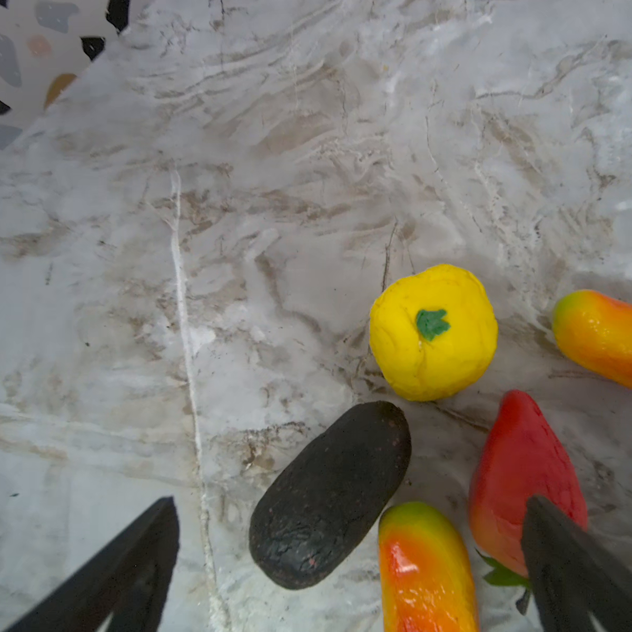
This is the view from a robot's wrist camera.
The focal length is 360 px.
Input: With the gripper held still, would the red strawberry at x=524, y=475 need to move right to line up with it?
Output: no
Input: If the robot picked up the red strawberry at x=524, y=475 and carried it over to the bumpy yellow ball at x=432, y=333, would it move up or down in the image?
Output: up
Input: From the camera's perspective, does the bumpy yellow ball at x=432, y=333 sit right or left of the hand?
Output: right
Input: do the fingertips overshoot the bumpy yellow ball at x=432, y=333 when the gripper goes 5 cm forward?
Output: no
